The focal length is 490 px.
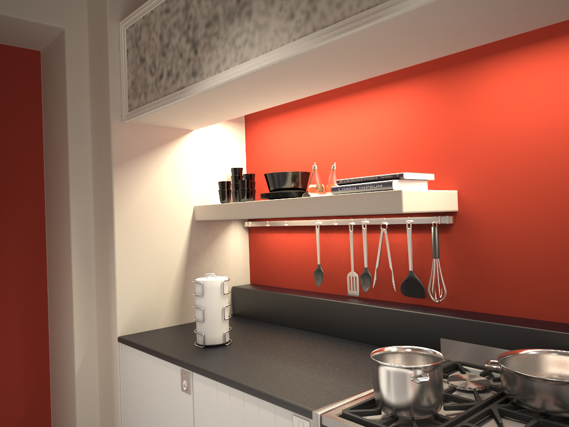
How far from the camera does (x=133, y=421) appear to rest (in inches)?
91.3

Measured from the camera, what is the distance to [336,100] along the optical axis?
2.43 m

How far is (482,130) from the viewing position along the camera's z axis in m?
1.87

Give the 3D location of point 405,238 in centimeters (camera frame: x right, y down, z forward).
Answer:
(52, 12, 214)

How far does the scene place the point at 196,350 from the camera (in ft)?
6.88

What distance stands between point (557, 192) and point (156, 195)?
72.4 inches

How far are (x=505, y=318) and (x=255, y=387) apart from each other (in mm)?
928

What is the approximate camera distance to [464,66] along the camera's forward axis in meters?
1.92

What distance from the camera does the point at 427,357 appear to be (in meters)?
1.44

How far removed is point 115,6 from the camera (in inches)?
97.1

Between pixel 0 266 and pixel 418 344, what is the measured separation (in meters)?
2.24

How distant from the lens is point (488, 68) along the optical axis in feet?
6.08

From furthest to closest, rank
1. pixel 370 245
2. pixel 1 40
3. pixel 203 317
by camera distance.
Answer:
pixel 1 40, pixel 370 245, pixel 203 317

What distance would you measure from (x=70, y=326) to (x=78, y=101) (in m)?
1.18

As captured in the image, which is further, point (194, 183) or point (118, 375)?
point (194, 183)

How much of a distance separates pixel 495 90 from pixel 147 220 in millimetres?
1728

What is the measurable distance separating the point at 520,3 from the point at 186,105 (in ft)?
4.54

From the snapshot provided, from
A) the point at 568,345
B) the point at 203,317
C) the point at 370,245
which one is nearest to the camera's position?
the point at 568,345

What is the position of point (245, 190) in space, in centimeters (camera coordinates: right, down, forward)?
(-20, -10, 256)

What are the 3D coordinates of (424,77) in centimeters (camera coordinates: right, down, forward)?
(59, -55, 205)

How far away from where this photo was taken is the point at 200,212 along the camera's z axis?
2.68 m

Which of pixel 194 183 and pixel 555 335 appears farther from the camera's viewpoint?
pixel 194 183

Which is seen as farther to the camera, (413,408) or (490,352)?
(490,352)
